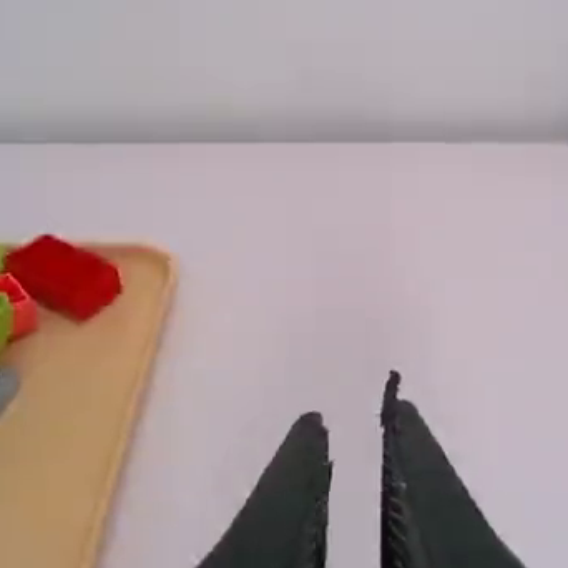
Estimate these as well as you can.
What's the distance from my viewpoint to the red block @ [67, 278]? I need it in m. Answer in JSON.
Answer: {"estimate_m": 0.374}
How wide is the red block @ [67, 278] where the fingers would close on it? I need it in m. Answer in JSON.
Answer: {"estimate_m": 0.038}
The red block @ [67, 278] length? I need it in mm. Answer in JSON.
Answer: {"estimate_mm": 68}
